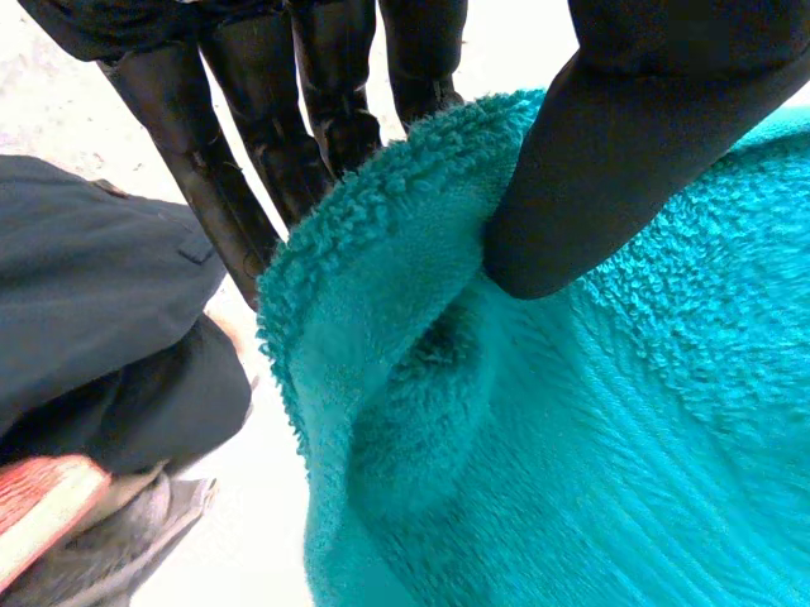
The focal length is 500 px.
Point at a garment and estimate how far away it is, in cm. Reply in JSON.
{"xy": [149, 392], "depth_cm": 23.6}
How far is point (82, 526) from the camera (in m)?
0.197
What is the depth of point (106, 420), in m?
0.219
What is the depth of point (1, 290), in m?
0.187
